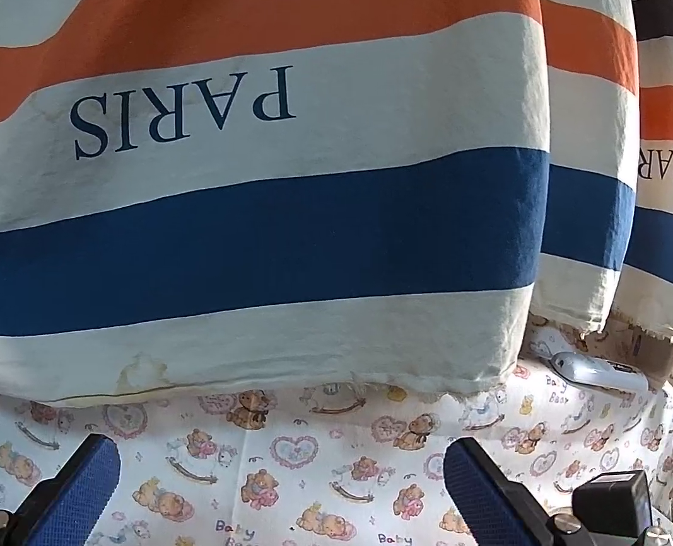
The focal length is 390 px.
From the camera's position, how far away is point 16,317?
157 mm

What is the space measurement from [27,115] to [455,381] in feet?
0.833

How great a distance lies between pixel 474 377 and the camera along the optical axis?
6.53 inches

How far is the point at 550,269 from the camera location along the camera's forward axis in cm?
24.7

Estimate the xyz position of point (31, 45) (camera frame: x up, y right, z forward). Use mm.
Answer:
(159, -183, 158)

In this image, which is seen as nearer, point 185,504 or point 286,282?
point 286,282

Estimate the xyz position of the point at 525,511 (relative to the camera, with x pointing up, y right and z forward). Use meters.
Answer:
(-0.050, 0.045, 0.067)

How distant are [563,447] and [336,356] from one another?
0.305 meters

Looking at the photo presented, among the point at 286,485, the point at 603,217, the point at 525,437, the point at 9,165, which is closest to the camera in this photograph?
the point at 9,165

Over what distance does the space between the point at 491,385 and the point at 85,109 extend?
0.243 m

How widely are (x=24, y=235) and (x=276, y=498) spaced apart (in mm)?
260

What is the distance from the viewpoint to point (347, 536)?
0.830ft

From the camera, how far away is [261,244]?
18.9 cm

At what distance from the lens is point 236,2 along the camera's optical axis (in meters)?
0.177

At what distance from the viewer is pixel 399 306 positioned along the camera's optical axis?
0.605 feet

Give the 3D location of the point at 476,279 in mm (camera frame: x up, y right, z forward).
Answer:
(-1, 62, 164)

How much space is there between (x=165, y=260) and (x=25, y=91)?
0.438ft

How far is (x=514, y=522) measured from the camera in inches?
2.57

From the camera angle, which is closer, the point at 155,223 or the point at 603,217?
the point at 155,223

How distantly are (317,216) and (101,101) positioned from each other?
129 mm

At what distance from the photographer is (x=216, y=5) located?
17.3cm

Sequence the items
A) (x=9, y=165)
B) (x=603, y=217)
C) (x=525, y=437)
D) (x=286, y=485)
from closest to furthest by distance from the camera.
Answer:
1. (x=9, y=165)
2. (x=603, y=217)
3. (x=286, y=485)
4. (x=525, y=437)

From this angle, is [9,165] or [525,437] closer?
[9,165]
